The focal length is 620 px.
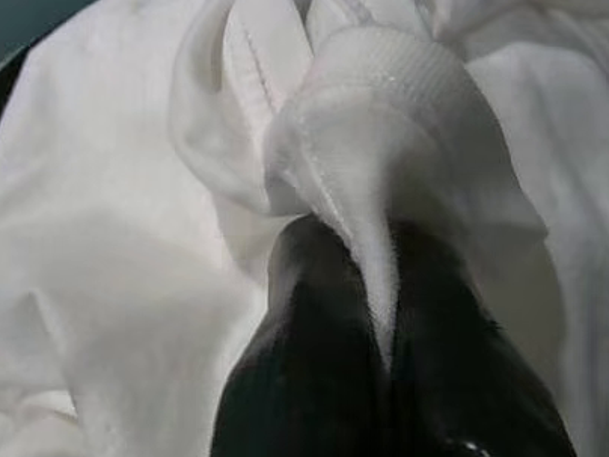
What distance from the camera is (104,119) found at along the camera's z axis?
15.4 cm

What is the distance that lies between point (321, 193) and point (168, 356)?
0.151ft

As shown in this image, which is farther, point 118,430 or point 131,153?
point 131,153

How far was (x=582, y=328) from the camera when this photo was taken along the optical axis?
122mm

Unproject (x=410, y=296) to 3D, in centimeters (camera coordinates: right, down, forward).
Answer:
(1.1, 0.7, 6.6)

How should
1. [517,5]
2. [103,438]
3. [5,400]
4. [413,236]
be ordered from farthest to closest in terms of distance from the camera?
[517,5], [5,400], [103,438], [413,236]

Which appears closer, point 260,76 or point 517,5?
point 260,76

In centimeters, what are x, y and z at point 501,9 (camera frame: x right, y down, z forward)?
(5.3, -5.9, 16.0)

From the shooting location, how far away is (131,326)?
0.360 feet

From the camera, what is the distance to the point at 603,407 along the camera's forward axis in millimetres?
122

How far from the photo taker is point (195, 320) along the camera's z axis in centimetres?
10.9

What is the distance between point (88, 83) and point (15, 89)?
24 millimetres

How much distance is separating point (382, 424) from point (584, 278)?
83mm

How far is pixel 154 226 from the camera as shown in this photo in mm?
129

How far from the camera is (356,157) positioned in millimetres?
74

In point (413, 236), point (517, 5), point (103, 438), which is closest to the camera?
point (413, 236)

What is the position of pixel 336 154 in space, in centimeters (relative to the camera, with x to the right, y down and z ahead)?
(0.4, -0.9, 7.5)

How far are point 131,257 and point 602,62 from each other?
0.492 ft

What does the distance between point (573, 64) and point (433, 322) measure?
0.13m

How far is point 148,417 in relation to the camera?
9.5 centimetres

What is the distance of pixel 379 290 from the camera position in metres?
0.07

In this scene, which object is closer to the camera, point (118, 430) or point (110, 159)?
point (118, 430)

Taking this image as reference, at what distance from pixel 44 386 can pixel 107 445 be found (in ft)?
0.11
